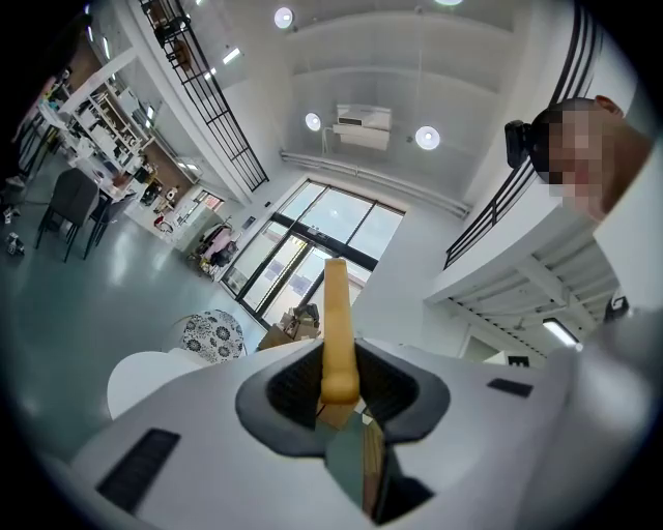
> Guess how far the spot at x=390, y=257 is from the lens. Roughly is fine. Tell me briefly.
Roughly 3.3 m from the viewpoint.
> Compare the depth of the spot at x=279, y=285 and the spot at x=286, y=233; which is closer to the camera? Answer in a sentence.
The spot at x=279, y=285 is nearer the lens.
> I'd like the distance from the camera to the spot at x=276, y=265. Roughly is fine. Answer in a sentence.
Its depth is about 3.9 m.
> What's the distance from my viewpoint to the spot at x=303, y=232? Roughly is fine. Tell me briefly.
Somewhere near 4.2 m.
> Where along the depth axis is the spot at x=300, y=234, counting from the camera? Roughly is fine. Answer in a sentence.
That's 4.1 m.
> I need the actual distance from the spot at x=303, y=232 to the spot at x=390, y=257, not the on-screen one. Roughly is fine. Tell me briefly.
About 2.3 m, straight-line.
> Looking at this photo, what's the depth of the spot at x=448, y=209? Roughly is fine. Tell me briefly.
3.3 m.
